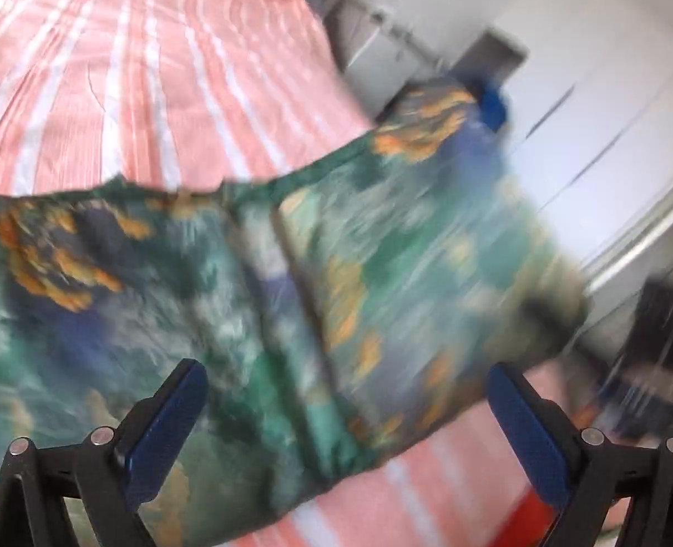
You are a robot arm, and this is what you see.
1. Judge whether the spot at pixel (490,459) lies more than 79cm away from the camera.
Nope.
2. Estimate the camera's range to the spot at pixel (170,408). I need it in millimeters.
The depth is 79mm.
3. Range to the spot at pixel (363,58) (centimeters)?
152.4cm or so.
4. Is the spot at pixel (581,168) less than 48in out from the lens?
Nope.
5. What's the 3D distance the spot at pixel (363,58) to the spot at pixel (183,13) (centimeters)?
About 104.4cm apart.
